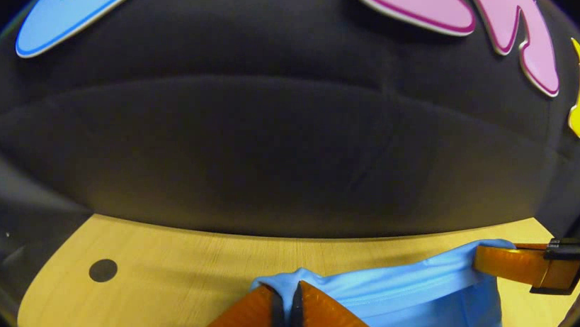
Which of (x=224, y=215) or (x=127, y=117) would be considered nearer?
(x=127, y=117)

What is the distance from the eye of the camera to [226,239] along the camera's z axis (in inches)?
12.09

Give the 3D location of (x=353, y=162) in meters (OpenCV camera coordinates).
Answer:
(0.058, -0.002, 0.202)

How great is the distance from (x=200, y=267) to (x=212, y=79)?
251 mm

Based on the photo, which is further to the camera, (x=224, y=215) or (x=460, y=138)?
(x=224, y=215)

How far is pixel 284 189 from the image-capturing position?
0.23 metres

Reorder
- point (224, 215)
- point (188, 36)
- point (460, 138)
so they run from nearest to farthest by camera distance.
point (188, 36) → point (460, 138) → point (224, 215)

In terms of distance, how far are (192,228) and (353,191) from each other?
232 mm

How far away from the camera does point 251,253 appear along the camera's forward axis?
0.28 m

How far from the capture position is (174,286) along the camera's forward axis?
210 mm

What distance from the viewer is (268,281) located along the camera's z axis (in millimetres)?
124

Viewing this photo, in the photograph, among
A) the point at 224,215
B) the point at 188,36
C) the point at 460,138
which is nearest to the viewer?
the point at 188,36

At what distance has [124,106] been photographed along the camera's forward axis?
0.15 meters

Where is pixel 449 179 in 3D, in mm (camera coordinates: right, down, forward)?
(189, 18, 221)

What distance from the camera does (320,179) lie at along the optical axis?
0.715ft

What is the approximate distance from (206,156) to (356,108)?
0.14 meters

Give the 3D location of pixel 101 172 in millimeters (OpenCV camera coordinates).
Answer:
(-229, 7, 205)

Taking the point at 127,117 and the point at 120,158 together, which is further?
the point at 120,158

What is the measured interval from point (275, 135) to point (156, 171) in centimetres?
13.2

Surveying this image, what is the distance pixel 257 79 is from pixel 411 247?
338 millimetres

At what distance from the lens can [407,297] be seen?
151 mm

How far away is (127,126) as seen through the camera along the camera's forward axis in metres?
0.17

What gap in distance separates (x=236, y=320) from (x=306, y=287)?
54 mm
